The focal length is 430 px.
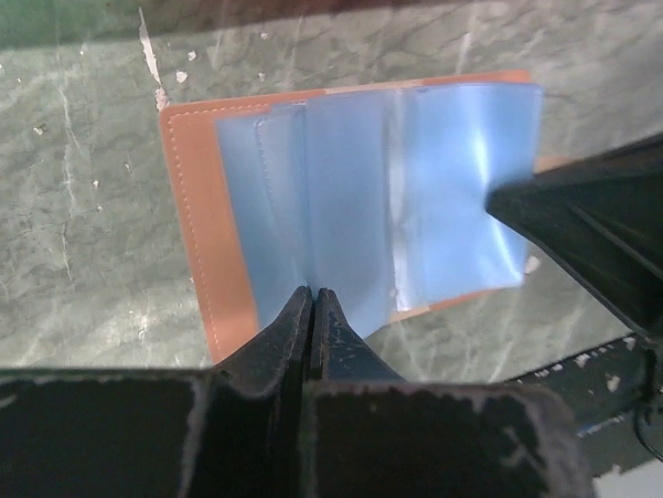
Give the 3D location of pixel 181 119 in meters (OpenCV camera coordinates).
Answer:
(-0.058, -0.050, 0.167)

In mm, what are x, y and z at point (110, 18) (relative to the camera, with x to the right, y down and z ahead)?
(-78, -82, 152)

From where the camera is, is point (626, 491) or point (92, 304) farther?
point (626, 491)

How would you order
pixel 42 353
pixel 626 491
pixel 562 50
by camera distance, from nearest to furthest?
pixel 42 353
pixel 562 50
pixel 626 491

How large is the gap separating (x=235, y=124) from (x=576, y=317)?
9.17 inches

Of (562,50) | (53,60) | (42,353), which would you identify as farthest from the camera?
(562,50)

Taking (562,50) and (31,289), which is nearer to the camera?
(31,289)

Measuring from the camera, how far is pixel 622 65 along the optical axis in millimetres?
224

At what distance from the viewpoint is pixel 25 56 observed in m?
0.148

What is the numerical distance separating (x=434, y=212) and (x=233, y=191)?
8.8 centimetres

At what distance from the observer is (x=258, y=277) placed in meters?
0.191

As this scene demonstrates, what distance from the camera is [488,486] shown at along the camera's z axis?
31mm

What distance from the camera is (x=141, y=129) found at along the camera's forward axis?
165mm

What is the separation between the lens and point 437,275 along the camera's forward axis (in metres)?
0.202

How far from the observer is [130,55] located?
157 mm

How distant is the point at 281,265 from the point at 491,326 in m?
0.135

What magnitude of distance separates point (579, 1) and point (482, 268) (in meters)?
0.138

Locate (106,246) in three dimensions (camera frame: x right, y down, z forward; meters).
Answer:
(-0.090, -0.001, 0.173)

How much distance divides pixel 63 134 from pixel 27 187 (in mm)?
24

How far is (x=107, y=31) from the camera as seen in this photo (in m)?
0.152

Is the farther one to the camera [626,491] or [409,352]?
[626,491]

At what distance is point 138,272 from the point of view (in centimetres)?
17.9

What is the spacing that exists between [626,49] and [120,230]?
262 millimetres
